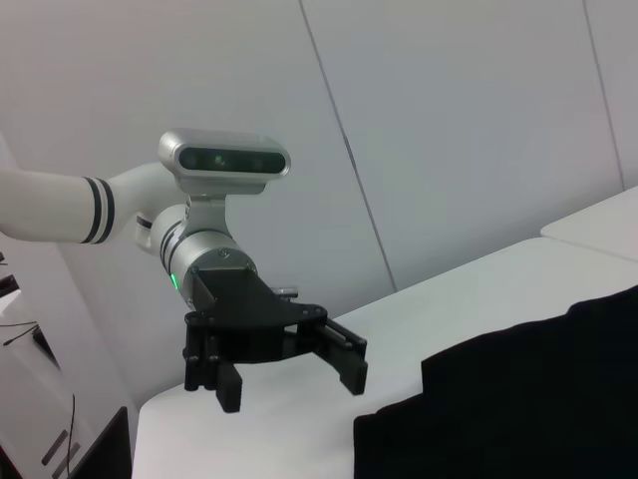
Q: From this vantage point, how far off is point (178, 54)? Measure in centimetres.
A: 76.3 cm.
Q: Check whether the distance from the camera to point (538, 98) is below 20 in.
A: Nope.
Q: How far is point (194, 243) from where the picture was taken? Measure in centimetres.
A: 52.1 cm.
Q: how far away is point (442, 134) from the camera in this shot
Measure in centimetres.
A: 86.9 cm.
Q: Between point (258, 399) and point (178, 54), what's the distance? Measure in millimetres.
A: 435 mm.
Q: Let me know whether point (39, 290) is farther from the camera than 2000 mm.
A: Nope.
